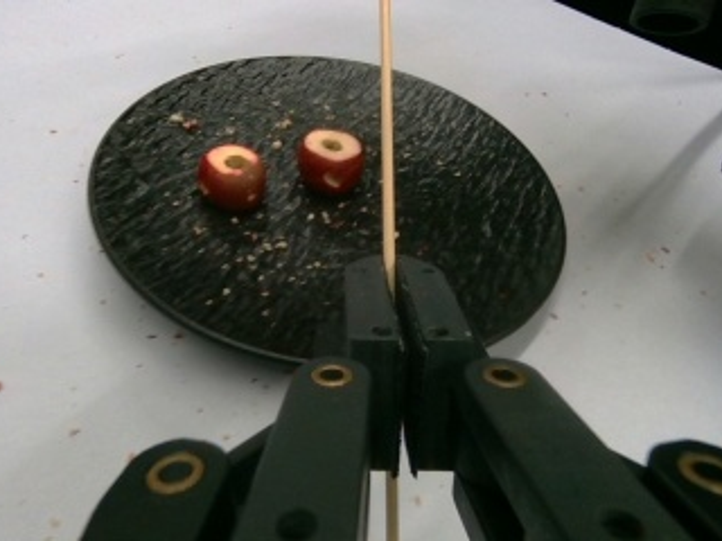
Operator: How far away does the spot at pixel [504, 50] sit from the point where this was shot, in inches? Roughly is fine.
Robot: 16 in
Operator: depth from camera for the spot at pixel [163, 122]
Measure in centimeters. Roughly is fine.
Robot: 23 cm
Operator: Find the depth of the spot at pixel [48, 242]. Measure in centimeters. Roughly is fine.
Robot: 19 cm
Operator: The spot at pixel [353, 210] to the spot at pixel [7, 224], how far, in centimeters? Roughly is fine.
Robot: 15 cm
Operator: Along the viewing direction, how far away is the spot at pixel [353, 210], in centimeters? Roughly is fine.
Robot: 23 cm
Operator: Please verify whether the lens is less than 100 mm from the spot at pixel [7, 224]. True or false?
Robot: false
